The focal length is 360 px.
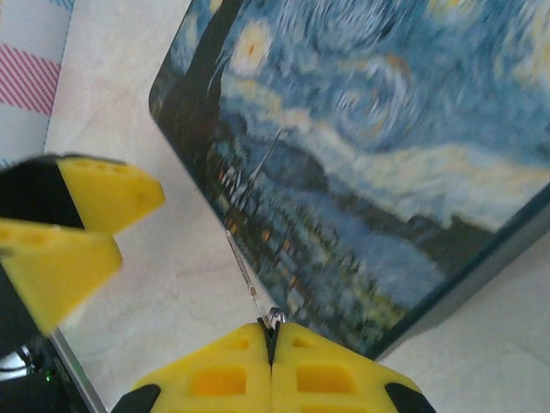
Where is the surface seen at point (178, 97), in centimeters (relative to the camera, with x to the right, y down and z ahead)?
(-4.8, -5.4, 17.6)

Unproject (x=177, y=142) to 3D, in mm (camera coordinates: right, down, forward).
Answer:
(-47, -31, 172)

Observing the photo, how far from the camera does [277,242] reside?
0.411 ft

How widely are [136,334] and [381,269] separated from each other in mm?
286

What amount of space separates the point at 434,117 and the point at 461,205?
0.024 metres

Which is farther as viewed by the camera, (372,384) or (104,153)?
(104,153)

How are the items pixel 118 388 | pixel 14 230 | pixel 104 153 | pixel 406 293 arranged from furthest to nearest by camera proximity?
pixel 104 153 → pixel 118 388 → pixel 14 230 → pixel 406 293

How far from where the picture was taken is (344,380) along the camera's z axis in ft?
0.231

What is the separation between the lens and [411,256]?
95 mm

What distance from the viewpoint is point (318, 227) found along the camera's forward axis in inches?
4.52

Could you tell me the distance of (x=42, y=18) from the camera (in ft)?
1.820

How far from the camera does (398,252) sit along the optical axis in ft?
0.318

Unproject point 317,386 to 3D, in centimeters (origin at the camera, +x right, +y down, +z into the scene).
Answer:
(0.9, 3.7, 7.3)

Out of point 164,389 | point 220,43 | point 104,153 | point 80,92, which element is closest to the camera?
point 164,389

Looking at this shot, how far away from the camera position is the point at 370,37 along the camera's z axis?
109 millimetres

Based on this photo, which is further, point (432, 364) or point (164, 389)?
point (432, 364)

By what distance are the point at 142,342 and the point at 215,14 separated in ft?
0.888

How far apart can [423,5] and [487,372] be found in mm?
137

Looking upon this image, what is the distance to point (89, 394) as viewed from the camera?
362 millimetres

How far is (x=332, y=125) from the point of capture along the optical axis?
11.5cm

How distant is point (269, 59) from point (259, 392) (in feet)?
0.380

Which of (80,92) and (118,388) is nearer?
(118,388)
